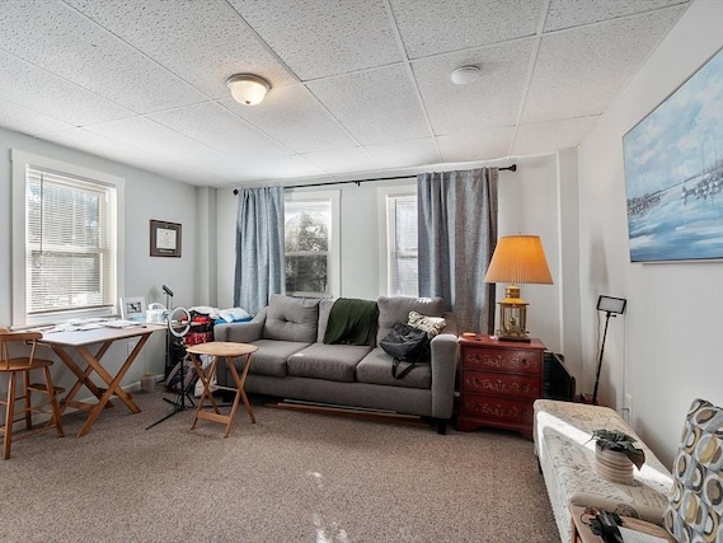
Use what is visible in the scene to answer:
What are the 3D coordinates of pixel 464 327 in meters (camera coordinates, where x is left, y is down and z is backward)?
(-0.97, 0.53, -3.58)

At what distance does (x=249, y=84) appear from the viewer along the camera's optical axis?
2012 millimetres

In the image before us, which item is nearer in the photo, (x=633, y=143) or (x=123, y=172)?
(x=633, y=143)

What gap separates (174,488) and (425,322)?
211 cm

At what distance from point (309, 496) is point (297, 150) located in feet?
8.72

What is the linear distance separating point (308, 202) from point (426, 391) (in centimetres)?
250

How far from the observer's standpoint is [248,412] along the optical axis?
9.86ft

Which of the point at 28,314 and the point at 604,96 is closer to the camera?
the point at 604,96

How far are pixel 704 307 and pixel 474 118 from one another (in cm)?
175

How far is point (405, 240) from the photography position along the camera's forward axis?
3969 millimetres

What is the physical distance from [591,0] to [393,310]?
2.56 meters

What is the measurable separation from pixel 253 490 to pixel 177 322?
2.00 metres

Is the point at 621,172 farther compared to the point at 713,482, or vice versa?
the point at 621,172

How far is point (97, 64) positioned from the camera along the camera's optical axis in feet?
6.11

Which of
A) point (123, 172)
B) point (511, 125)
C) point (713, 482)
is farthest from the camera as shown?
point (123, 172)

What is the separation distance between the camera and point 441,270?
12.1 ft

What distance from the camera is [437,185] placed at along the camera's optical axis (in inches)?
146

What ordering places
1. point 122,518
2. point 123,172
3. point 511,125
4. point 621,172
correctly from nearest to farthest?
point 122,518 < point 621,172 < point 511,125 < point 123,172

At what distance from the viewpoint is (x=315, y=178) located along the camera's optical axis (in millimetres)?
4257

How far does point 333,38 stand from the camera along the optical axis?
67.3 inches

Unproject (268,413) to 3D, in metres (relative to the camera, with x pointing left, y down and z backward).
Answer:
(0.78, 1.20, -3.11)

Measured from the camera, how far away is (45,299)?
3016 mm

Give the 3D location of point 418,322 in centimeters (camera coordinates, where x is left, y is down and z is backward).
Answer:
(-49, 44, -324)
